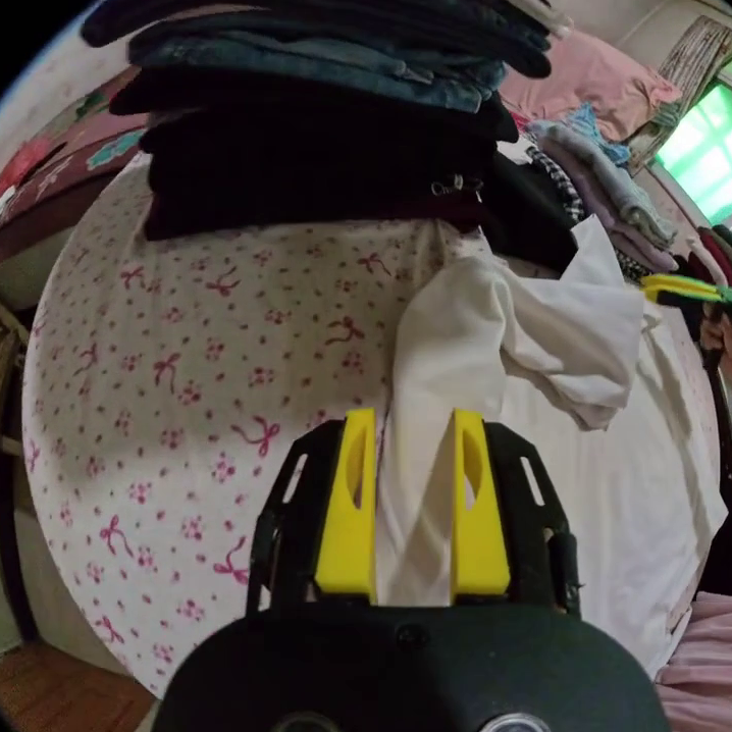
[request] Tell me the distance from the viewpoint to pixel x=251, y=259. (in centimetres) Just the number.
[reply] 25.3
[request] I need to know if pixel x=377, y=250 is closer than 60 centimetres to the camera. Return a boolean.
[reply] True
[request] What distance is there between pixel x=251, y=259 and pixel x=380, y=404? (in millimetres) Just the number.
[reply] 178
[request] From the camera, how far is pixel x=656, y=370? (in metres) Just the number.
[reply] 0.329
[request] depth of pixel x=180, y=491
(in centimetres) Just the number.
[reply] 16.6
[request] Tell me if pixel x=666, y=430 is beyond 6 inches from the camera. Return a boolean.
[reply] True
